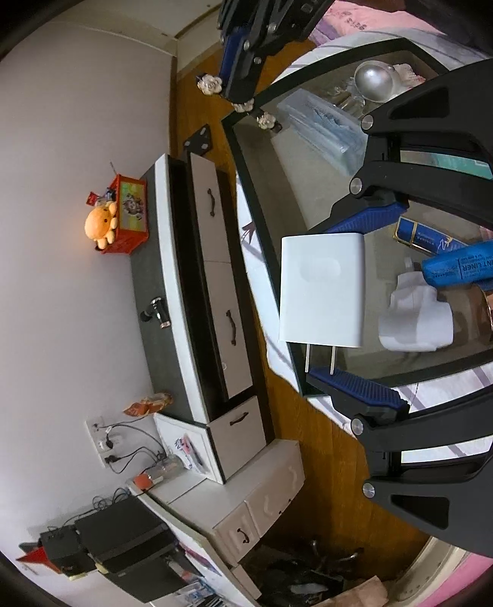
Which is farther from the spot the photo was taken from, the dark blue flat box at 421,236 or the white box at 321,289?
the dark blue flat box
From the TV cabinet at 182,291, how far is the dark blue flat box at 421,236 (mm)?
795 mm
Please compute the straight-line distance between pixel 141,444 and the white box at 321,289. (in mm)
1173 mm
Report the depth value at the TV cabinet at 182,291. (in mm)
835 mm
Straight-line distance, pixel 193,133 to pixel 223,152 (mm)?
440 mm
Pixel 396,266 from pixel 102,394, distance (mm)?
1092 mm
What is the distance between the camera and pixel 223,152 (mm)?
1132 mm
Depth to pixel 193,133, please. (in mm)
1276 mm
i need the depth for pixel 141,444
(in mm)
897 mm
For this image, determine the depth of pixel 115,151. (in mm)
997 mm
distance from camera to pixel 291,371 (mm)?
237 mm
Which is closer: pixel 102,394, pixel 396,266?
pixel 396,266
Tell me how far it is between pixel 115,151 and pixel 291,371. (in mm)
1529 mm
